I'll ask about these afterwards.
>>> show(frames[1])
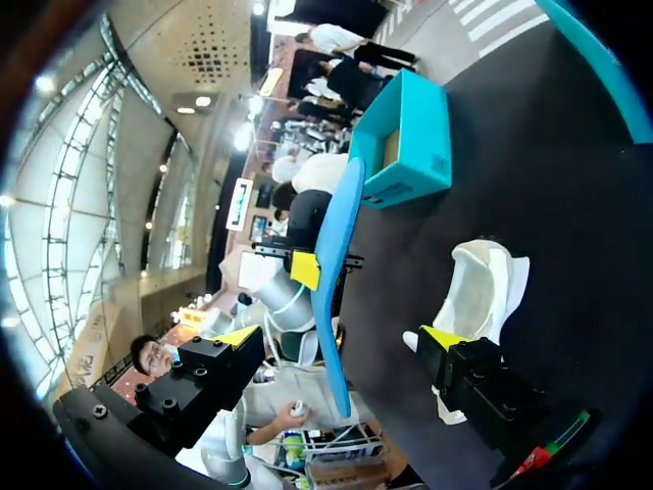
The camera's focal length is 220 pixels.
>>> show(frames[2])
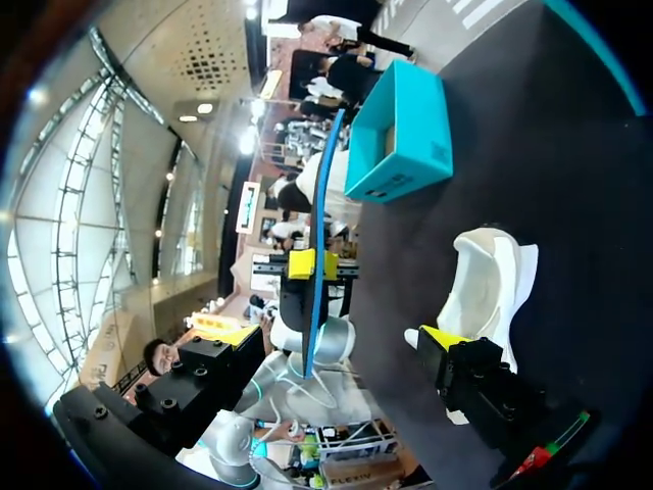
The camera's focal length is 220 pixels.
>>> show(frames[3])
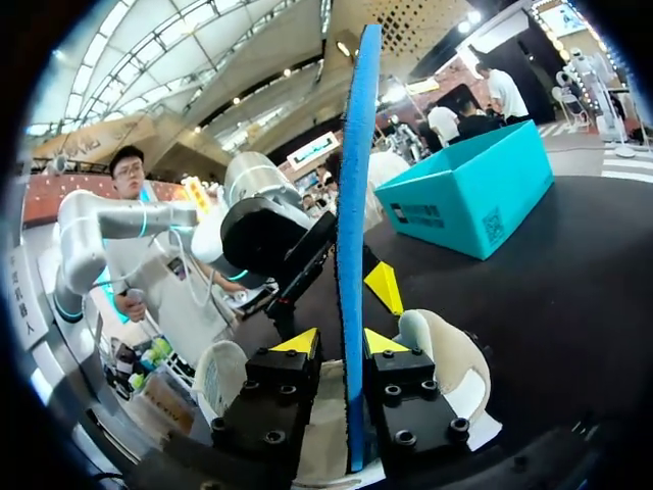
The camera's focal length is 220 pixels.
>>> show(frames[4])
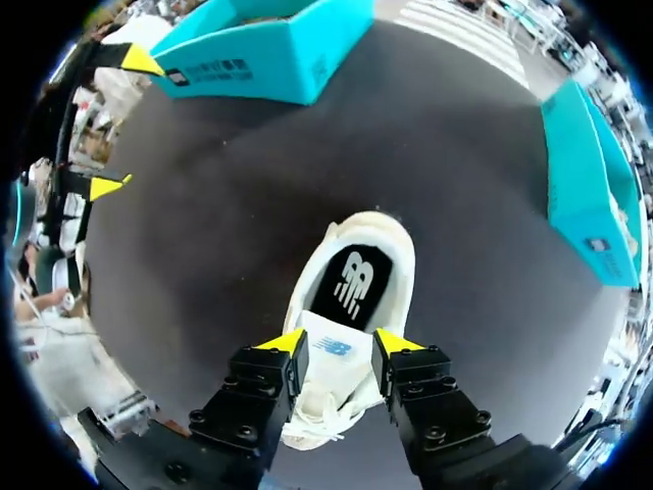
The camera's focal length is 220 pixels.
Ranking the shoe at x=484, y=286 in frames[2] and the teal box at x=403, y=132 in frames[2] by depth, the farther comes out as the teal box.
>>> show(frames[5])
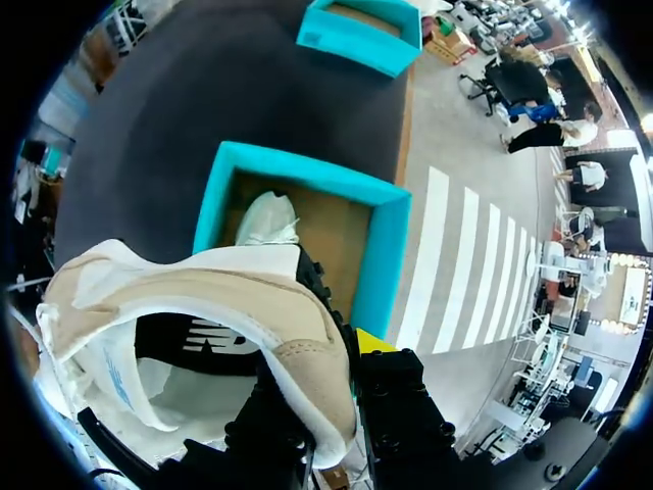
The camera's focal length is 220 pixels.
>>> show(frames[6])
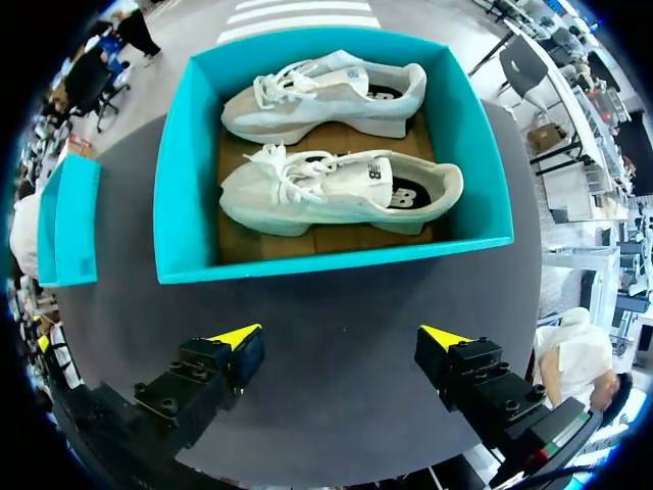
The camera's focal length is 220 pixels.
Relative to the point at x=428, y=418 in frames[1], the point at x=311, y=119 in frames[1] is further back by 3.63 m.
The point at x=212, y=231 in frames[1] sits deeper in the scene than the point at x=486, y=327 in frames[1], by 6.01 m.
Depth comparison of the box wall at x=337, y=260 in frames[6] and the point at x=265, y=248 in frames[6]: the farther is the point at x=265, y=248 in frames[6].
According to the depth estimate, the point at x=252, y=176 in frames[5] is 0.37 m from the camera.
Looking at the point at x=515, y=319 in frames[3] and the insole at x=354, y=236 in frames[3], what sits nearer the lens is the insole at x=354, y=236 in frames[3].
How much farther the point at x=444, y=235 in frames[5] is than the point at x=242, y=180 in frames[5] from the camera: 1.15 m.
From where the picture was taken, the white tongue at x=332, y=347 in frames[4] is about 0.13 m away.
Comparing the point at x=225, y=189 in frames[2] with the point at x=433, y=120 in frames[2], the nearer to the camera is the point at x=433, y=120 in frames[2].
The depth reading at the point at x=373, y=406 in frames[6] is 0.32 m.
